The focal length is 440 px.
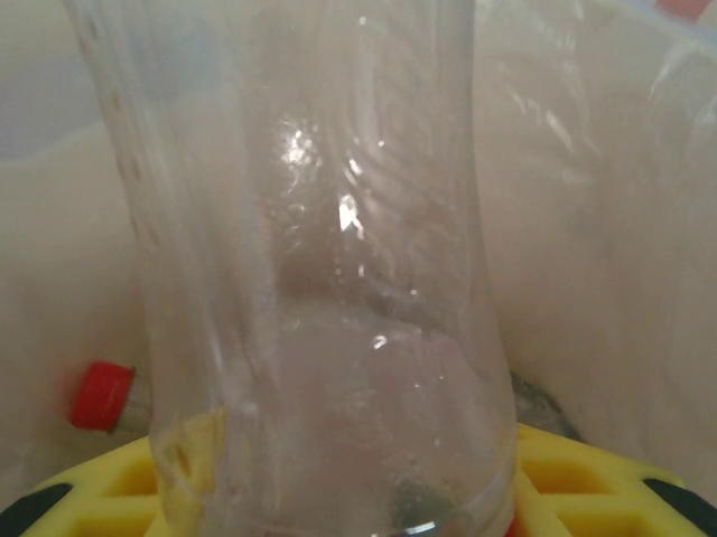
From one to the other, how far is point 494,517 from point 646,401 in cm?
13.7

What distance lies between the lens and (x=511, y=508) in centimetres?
5.6

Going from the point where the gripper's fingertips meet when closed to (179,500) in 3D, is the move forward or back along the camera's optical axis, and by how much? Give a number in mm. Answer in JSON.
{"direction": "back", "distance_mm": 34}

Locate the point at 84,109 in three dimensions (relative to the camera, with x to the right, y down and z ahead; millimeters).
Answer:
(-90, -54, 146)

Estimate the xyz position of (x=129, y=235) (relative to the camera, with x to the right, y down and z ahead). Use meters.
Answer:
(-0.095, -0.015, 0.186)

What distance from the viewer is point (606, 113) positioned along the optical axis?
138mm

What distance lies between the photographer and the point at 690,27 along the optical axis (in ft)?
0.394

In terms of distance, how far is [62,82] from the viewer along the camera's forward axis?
5.40 inches

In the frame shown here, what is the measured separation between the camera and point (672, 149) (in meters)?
0.127

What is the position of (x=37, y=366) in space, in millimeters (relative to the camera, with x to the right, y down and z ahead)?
(-124, 38, 172)

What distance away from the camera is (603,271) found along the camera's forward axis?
16.4 centimetres

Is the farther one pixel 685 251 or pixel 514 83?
pixel 514 83

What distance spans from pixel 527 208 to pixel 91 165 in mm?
167

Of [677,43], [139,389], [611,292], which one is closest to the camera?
[677,43]

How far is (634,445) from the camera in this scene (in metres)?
0.167

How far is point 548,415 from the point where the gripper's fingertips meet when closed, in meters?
0.147

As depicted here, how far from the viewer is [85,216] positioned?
0.546 ft

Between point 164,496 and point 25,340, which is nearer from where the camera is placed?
point 164,496

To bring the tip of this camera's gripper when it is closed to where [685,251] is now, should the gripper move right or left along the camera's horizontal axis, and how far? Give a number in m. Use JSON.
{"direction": "right", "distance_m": 0.099}

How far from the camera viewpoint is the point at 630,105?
0.132 m

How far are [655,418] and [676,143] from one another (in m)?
0.096

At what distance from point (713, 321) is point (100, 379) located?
9.24 inches

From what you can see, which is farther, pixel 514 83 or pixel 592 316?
pixel 592 316

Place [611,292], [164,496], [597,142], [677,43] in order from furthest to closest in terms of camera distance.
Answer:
[611,292]
[597,142]
[677,43]
[164,496]

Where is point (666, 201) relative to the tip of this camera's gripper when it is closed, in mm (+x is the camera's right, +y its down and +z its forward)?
(95, -56, 40)

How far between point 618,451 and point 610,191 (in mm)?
106
